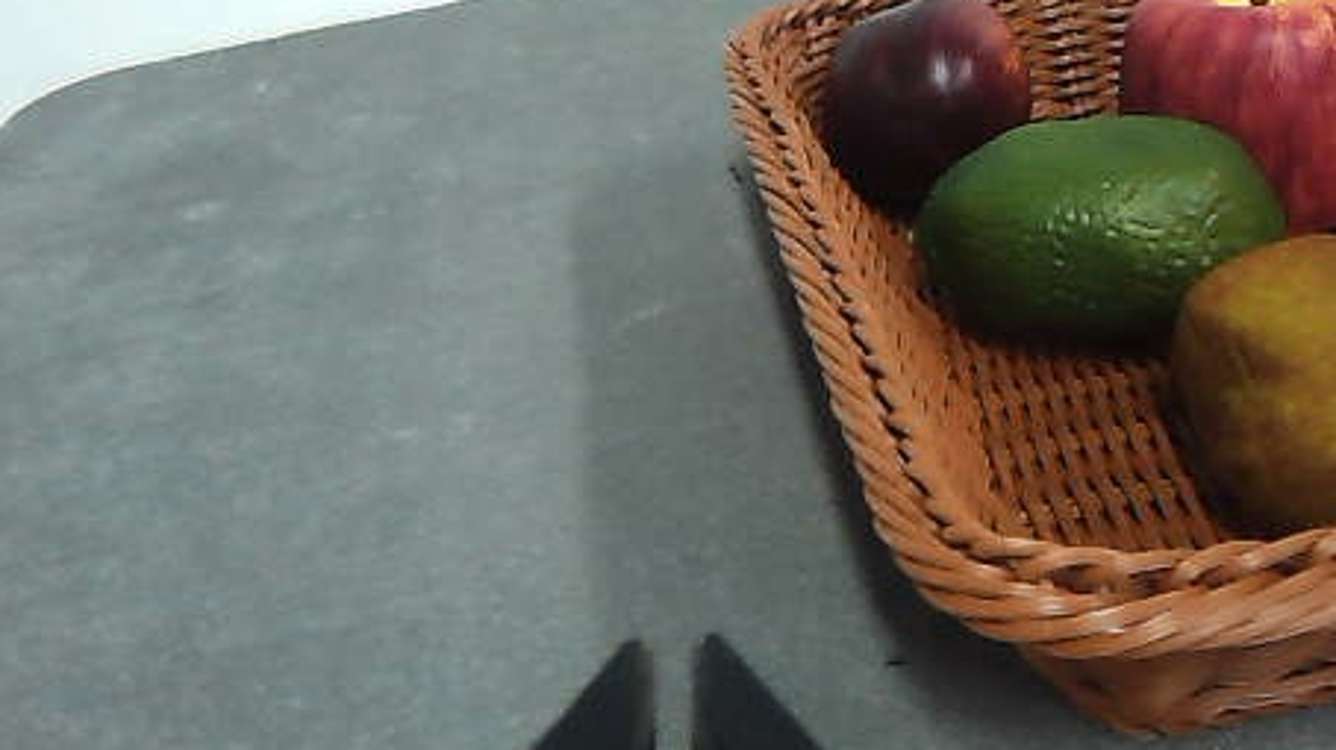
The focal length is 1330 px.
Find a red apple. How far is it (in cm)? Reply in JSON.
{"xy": [1284, 48], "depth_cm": 32.6}
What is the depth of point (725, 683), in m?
0.11
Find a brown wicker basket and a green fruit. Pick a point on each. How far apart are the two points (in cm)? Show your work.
Brown wicker basket: at (1028, 489), depth: about 29.8 cm
Green fruit: at (1075, 225), depth: about 30.9 cm
Offset in the image plane: about 6.2 cm
Depth offset = 30.9 - 29.8 = 1.1 cm
Straight-line distance = sqrt(offset in the image plane^2 + depth offset^2) = sqrt(6.2^2 + 1.1^2) = 6.3 cm
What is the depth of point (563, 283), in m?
0.43
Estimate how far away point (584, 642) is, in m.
0.30
